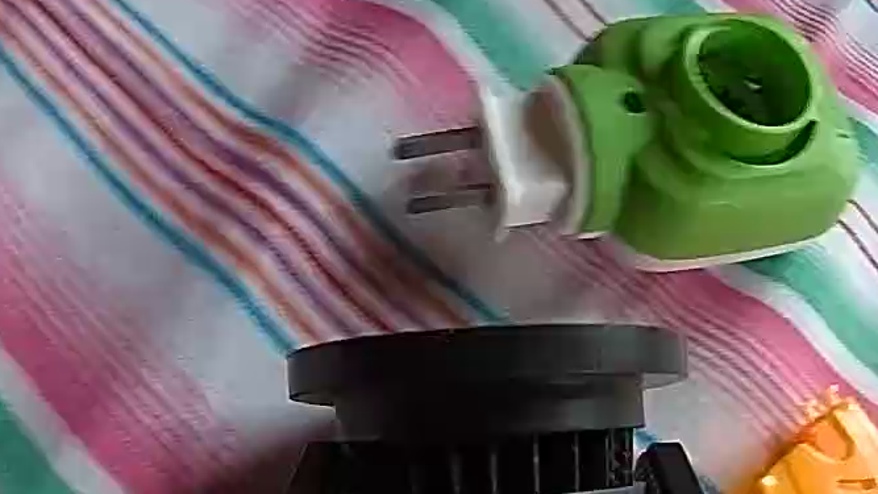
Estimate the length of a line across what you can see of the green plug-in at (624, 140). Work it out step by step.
True span ≈ 4.7 cm
Opposite edges: (608, 26), (643, 266)
Span in the image = √((643 − 608)² + (266 − 26)²) = 243 px
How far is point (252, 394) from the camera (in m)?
0.140
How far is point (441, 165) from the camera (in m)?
0.166
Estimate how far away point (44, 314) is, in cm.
13.8
